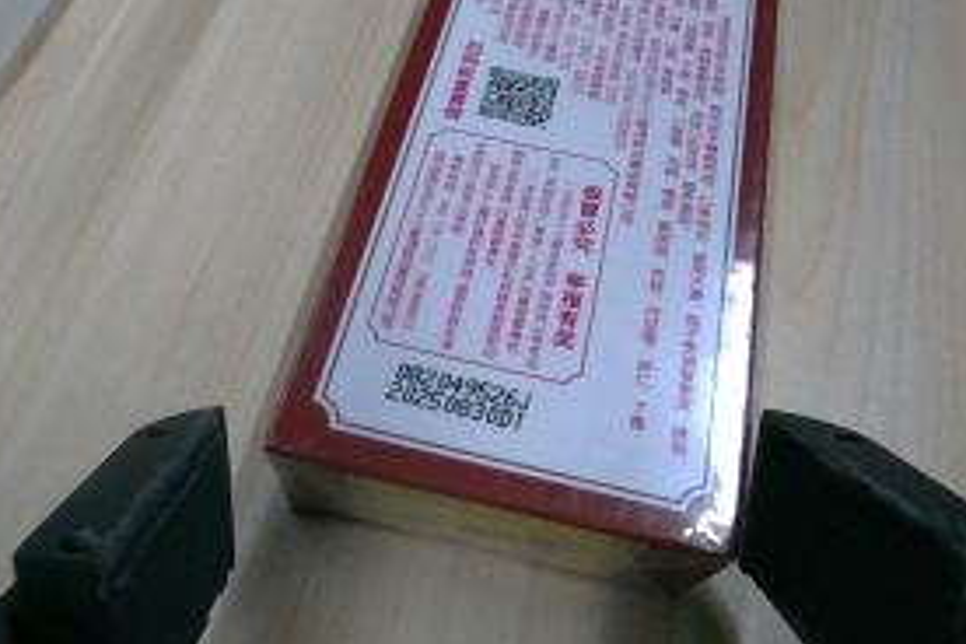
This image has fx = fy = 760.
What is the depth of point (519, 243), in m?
0.110
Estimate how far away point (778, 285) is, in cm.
13.8
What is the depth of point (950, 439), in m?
0.126
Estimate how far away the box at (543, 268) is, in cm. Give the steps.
Actual size ≈ 6.1 cm
Endpoints: (337, 243), (758, 294)
Size in the image = √((758 − 337)² + (294 − 243)²) = 424 px
Depth = focal length × actual size / size in the image = 760 × 6.1 / 424 = 10.9 cm
